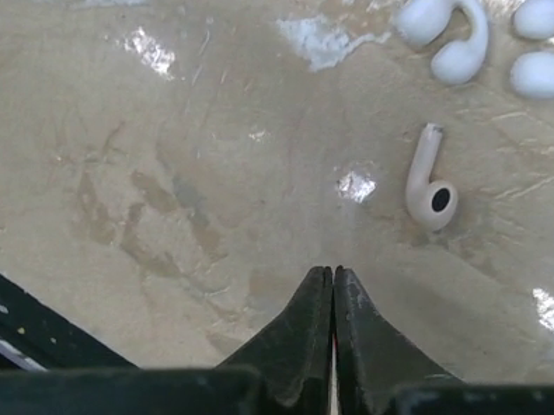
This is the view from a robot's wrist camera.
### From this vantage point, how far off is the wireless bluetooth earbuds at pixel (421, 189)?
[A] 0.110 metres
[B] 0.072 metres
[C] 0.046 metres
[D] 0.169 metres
[D] 0.169 metres

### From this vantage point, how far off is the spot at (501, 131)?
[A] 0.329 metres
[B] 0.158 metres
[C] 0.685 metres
[B] 0.158 metres

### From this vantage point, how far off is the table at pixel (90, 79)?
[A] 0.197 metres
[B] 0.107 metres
[A] 0.197 metres

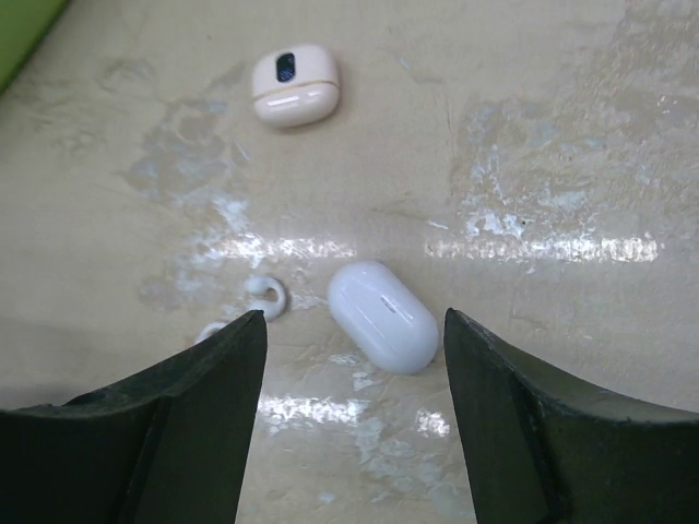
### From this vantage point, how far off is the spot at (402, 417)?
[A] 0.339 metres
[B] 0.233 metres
[B] 0.233 metres

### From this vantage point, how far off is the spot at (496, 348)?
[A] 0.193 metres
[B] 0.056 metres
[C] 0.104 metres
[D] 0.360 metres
[C] 0.104 metres

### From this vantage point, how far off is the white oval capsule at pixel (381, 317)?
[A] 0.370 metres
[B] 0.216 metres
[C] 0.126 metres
[B] 0.216 metres

